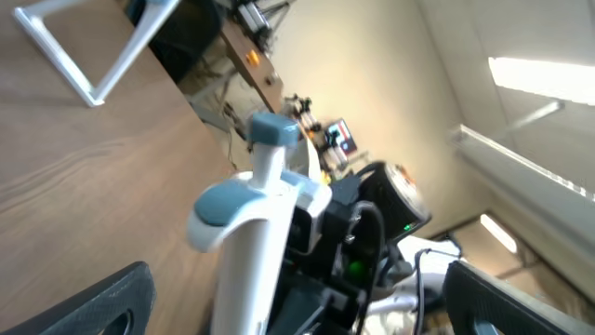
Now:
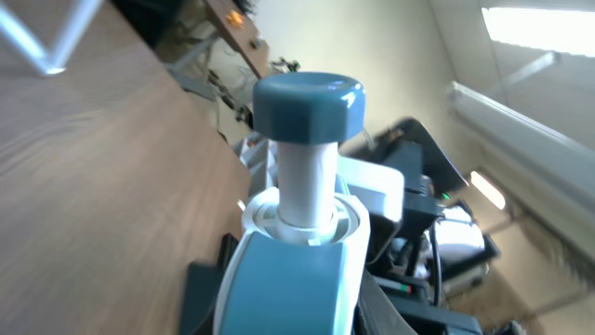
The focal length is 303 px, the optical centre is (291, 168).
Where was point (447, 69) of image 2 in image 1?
[455, 112]
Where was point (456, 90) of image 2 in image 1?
[462, 132]
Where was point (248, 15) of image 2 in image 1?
[266, 54]
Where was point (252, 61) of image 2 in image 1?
[266, 96]
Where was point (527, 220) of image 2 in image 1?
[540, 267]
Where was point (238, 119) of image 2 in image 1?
[249, 150]
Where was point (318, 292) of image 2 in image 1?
moved
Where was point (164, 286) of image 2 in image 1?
[173, 300]
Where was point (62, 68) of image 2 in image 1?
[104, 100]
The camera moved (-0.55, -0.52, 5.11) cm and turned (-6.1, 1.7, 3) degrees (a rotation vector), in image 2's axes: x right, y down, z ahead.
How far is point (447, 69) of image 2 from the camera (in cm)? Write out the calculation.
Same point in image 1: (455, 112)
Lens distortion: small
Without the rotation = (455, 112) rotated by (6.1, -1.7, -3) degrees = (444, 71)
Shift in x = 444 - 447 = -3 px, too small to triangulate
Depth by eye ~ 323.4 cm
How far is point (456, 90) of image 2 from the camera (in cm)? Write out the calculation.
Same point in image 1: (462, 132)
Lens distortion: small
Without the rotation = (462, 132) rotated by (6.1, -1.7, -3) degrees = (451, 91)
Shift in x = 451 - 456 = -5 px, too small to triangulate
Depth by eye ~ 239.3 cm
